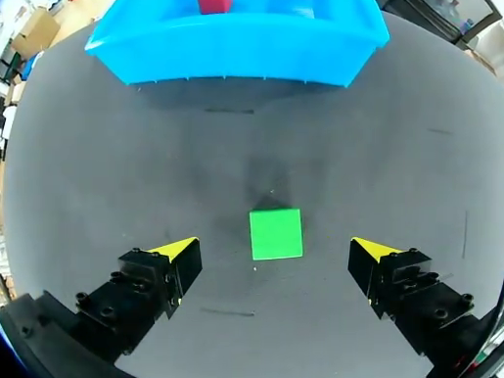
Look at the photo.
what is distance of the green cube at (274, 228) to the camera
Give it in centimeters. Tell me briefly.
About 11.4 centimeters.
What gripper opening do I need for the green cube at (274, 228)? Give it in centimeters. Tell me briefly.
Roughly 2.9 centimeters.
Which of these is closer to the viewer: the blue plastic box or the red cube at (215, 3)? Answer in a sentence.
The blue plastic box is in front.
